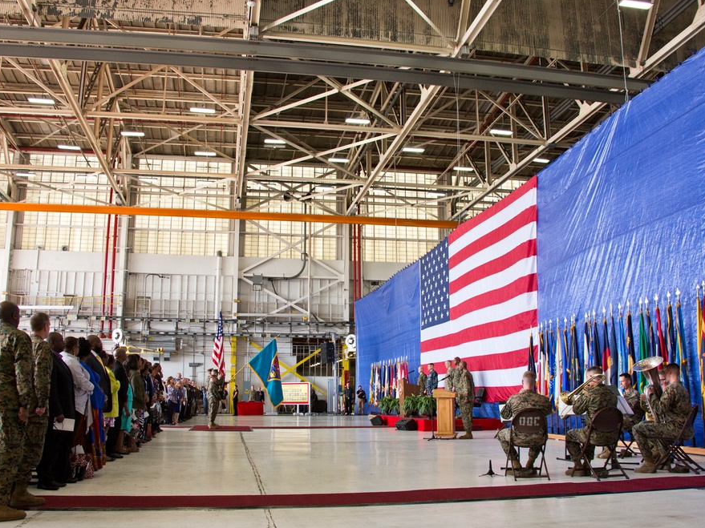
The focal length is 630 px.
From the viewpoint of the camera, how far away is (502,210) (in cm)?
1286

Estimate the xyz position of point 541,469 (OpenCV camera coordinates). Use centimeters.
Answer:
(178, 193, 593)

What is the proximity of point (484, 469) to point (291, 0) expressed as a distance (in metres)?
8.86

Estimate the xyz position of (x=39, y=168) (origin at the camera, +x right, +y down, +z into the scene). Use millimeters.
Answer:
(-10230, -3120, 20281)

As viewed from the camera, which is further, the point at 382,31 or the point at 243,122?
the point at 243,122

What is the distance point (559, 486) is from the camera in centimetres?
503

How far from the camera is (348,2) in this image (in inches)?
448

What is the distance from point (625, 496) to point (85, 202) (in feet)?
85.1

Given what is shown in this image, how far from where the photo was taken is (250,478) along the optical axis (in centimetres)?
568

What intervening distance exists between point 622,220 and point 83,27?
13.2m

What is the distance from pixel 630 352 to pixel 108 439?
6831 mm

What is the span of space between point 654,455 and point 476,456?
2.11 meters

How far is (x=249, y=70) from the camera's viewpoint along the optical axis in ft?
38.5

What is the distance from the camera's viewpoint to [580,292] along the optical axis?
986 cm

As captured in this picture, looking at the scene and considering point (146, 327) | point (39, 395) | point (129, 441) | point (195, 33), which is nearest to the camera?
point (39, 395)

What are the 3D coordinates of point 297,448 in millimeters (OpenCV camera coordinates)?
(-783, 2646, 8963)

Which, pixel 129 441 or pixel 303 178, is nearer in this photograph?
pixel 129 441

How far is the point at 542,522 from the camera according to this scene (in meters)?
3.62

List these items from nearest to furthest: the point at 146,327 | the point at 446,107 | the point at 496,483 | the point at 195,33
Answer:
the point at 496,483 < the point at 195,33 < the point at 446,107 < the point at 146,327

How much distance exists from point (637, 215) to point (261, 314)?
19.7 metres

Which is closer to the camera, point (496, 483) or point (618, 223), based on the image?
point (496, 483)

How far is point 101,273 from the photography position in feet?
84.9

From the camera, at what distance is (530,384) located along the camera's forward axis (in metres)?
5.94
